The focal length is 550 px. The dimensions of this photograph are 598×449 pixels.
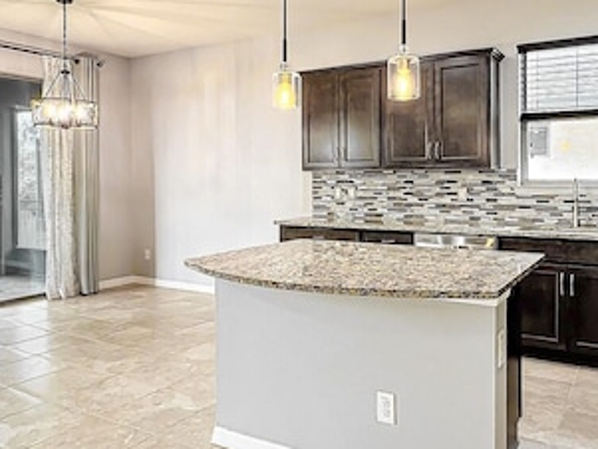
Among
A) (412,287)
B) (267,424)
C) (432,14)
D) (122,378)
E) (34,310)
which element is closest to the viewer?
(412,287)

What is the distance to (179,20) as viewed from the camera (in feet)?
17.2

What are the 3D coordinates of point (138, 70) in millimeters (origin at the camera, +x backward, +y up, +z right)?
(-6882, 1920, -1939)

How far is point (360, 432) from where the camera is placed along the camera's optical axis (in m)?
2.41

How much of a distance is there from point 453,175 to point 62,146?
13.5 feet

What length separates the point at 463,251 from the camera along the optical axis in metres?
2.73

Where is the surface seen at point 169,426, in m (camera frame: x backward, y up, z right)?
(-3.11, -1.05, -0.66)

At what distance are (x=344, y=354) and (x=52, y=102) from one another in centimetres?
342

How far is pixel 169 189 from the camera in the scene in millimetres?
6782

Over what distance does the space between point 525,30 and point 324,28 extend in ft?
6.48

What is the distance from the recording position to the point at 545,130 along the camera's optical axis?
13.9ft

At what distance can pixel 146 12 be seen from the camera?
5.04 metres

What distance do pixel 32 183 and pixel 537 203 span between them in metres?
5.13

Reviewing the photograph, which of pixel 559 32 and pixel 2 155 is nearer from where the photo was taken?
pixel 559 32

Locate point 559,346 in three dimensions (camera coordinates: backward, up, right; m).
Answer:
(-3.74, -0.83, 1.80)

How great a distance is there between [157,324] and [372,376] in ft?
10.6

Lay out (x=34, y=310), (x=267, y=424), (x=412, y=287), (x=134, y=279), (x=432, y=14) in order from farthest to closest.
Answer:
(x=134, y=279), (x=34, y=310), (x=432, y=14), (x=267, y=424), (x=412, y=287)

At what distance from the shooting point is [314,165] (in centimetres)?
517

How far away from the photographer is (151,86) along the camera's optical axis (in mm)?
6772

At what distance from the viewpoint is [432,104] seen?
4426 millimetres

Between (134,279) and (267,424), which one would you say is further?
(134,279)

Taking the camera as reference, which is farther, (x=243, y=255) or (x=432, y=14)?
(x=432, y=14)

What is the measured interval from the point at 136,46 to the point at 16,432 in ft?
14.6
